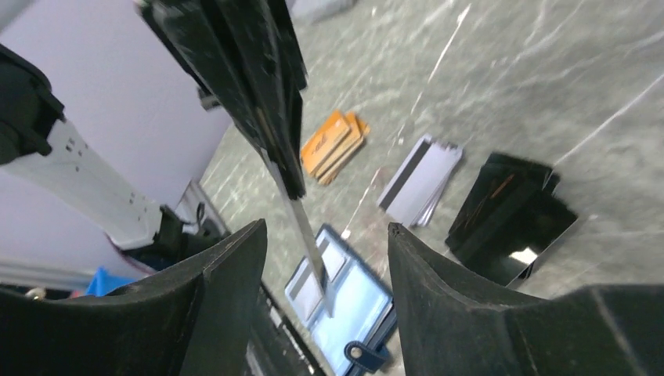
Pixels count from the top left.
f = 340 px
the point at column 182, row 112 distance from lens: 0.760 meters
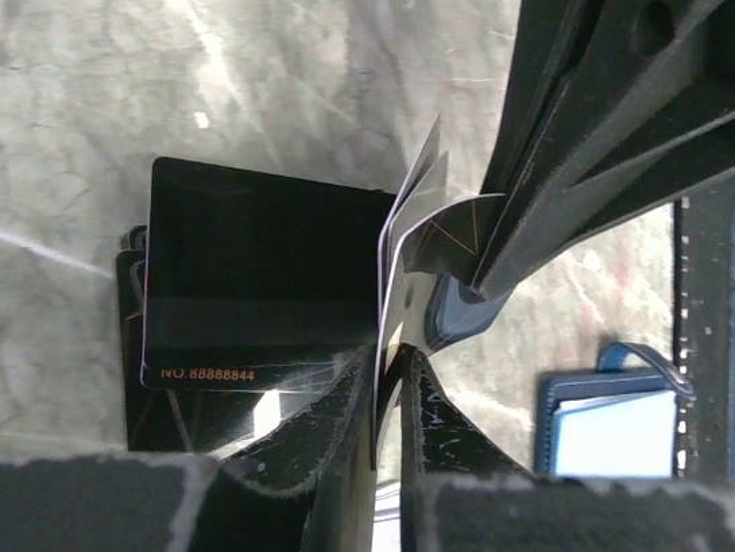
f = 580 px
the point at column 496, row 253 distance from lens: 0.145 meters
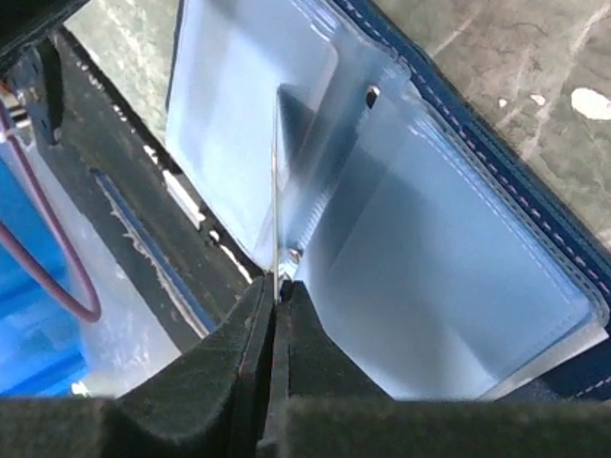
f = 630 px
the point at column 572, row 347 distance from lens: 0.125 meters
